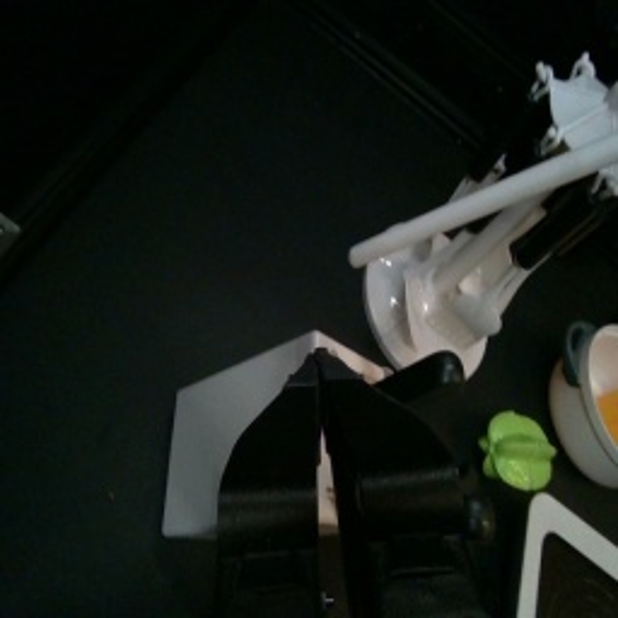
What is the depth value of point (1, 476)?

Approximately 10.9 inches.

